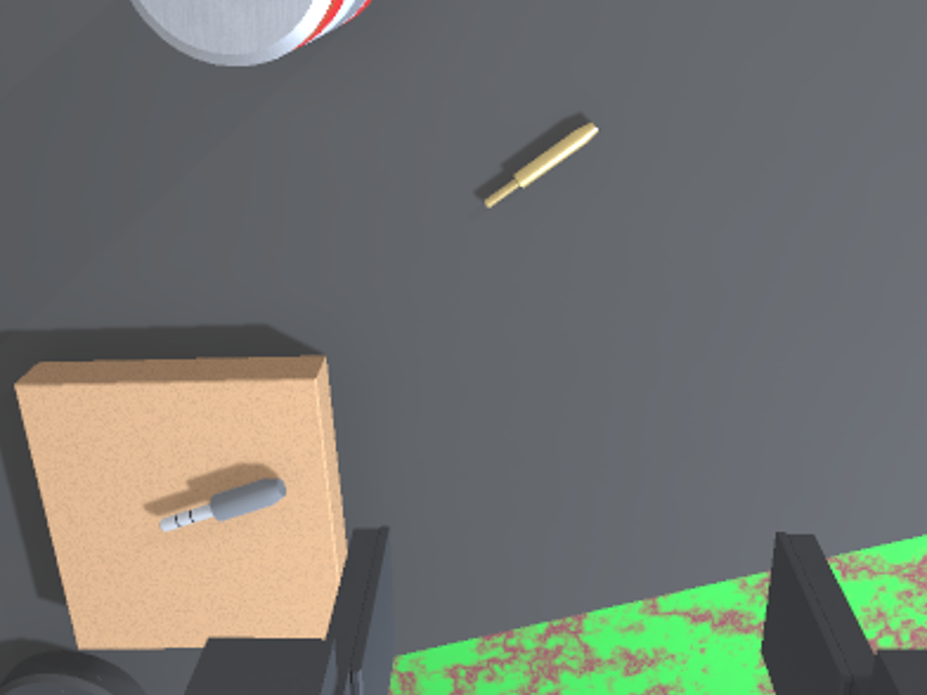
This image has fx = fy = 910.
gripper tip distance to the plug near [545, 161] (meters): 0.284
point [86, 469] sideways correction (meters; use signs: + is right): -0.210
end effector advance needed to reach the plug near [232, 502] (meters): 0.252
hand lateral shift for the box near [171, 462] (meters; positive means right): -0.168
